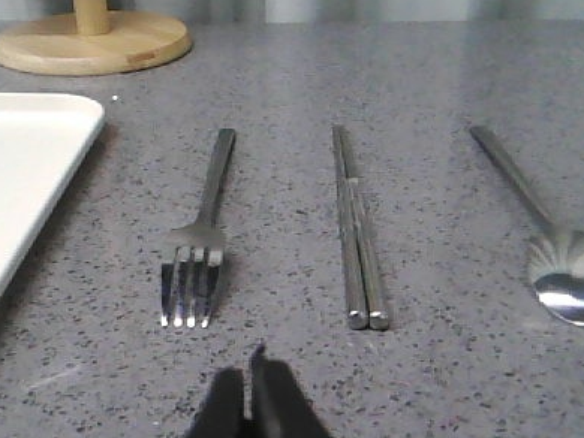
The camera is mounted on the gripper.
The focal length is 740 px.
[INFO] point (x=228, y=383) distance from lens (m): 0.105
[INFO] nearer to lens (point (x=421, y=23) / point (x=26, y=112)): point (x=26, y=112)
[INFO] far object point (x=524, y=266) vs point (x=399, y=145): point (x=399, y=145)
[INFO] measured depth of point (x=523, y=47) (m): 0.578
